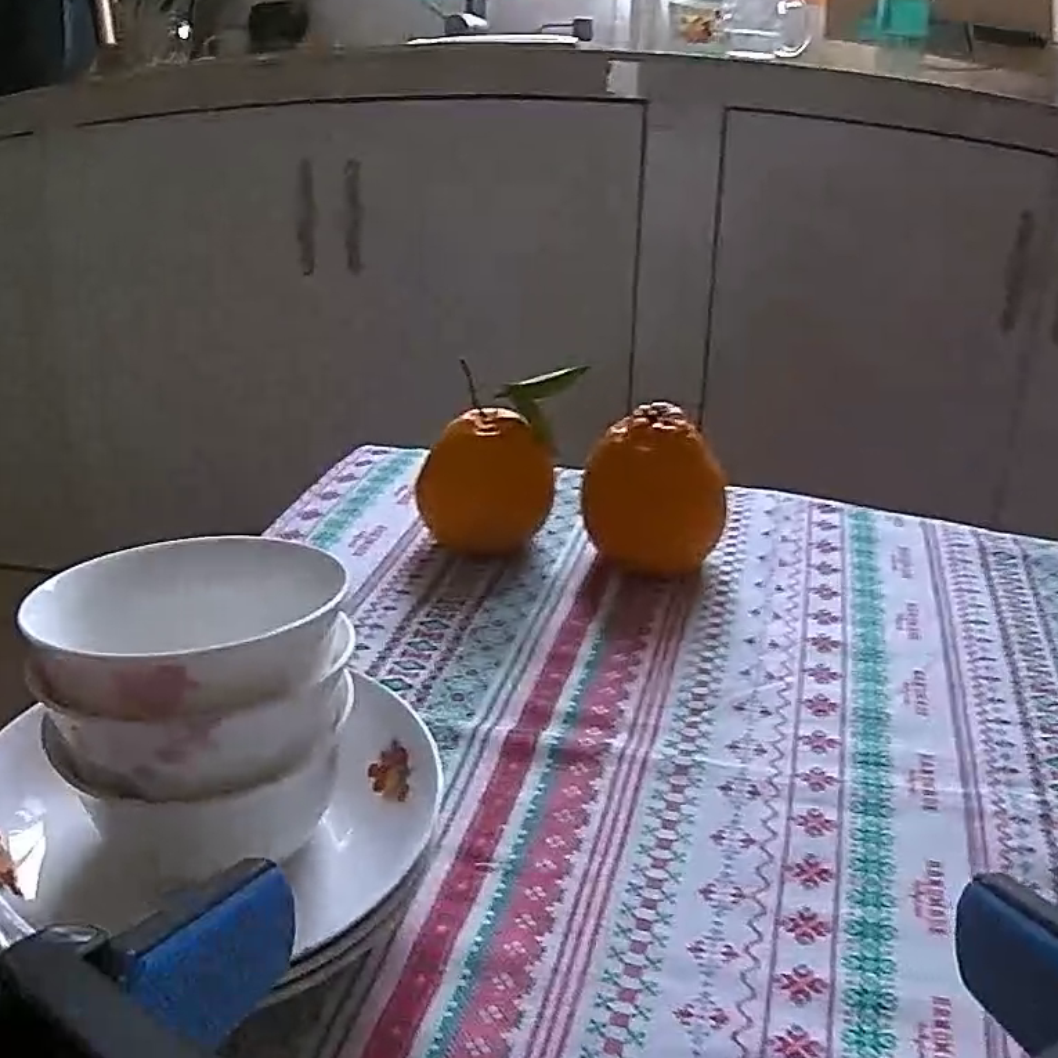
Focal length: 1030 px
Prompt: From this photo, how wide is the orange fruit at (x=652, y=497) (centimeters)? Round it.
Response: 8 centimeters

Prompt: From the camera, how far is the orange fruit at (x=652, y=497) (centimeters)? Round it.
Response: 54 centimeters

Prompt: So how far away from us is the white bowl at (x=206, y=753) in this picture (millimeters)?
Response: 277 millimeters

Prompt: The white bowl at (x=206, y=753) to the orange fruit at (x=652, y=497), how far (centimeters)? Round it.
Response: 31 centimeters

